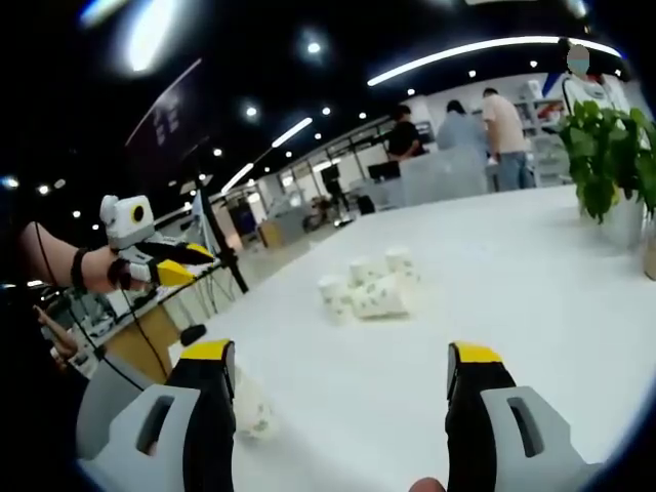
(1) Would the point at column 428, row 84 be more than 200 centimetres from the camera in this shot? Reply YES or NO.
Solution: YES.
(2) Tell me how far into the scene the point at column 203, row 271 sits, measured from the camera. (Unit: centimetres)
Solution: 60.2 centimetres from the camera.
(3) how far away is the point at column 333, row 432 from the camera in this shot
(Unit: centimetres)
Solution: It's about 17.8 centimetres away.
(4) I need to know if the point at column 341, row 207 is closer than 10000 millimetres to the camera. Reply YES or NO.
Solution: YES.
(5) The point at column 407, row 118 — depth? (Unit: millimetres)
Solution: Approximately 2041 millimetres.
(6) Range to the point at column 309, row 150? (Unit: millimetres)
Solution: It's 5523 millimetres away.
